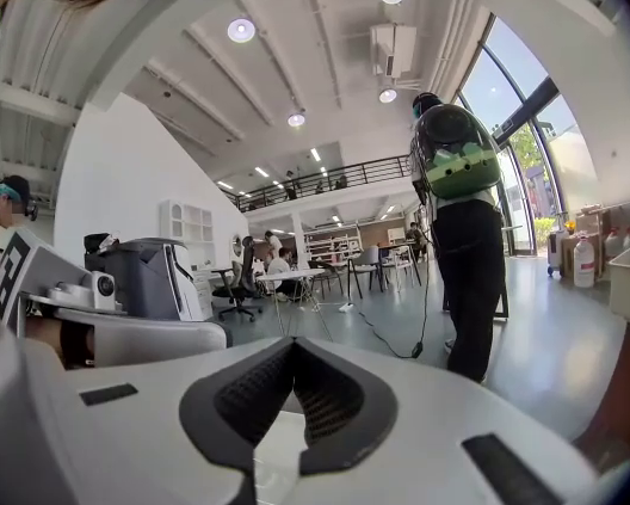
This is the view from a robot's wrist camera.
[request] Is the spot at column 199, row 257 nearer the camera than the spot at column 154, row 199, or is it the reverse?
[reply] The spot at column 154, row 199
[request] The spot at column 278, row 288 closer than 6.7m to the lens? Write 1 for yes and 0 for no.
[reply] 1
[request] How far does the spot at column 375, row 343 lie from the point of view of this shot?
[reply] Approx. 1.40m
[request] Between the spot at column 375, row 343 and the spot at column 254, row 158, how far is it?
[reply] Approx. 7.29m
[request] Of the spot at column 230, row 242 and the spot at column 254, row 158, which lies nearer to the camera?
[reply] The spot at column 230, row 242
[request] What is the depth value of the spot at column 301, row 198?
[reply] Approx. 6.18m
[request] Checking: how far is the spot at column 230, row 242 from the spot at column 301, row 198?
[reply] Approx. 3.19m
